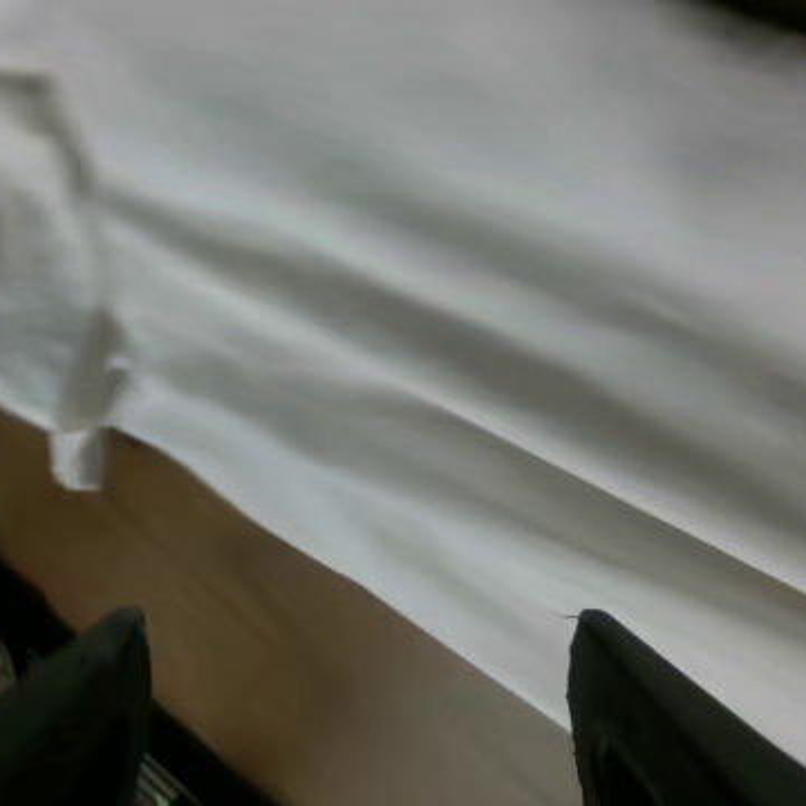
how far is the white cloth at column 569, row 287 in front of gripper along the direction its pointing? 6.3cm
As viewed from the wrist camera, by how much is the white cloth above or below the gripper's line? up by 3.3cm
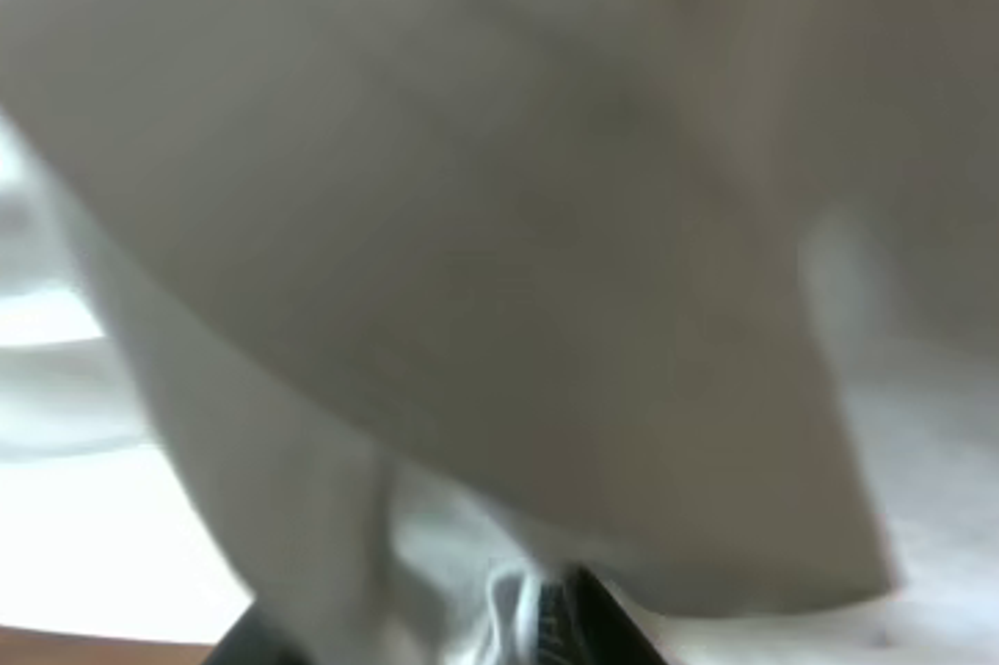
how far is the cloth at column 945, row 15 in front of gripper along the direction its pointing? 3.0cm
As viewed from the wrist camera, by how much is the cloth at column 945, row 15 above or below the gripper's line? up by 5.9cm
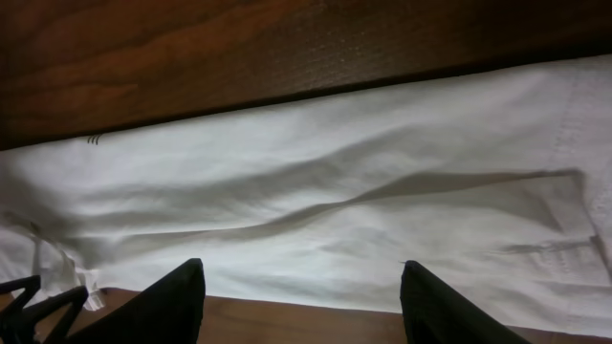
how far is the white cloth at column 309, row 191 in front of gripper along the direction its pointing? 9.7cm
